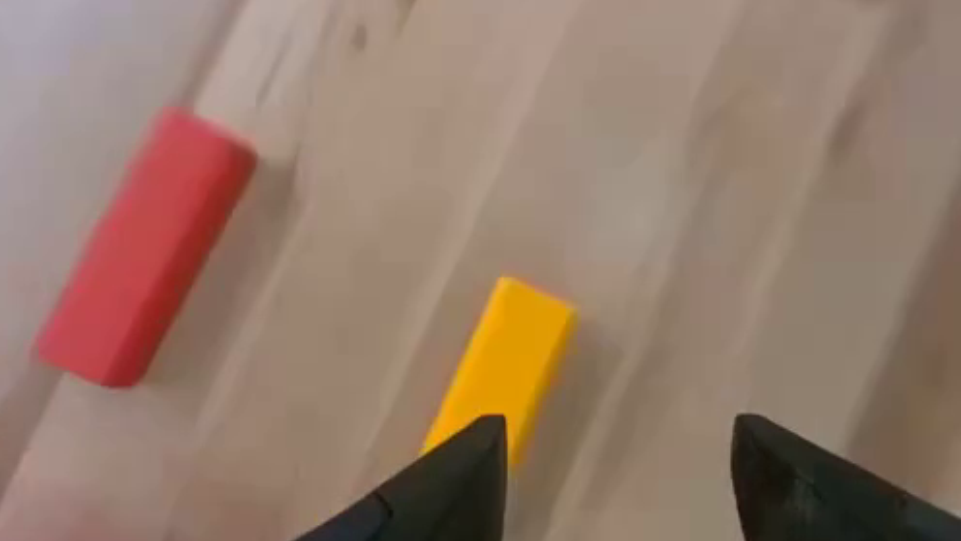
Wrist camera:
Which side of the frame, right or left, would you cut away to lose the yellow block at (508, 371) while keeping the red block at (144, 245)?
Right.
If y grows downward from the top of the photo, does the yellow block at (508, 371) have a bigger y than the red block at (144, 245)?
Yes.
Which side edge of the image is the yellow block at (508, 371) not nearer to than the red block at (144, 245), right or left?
Left.
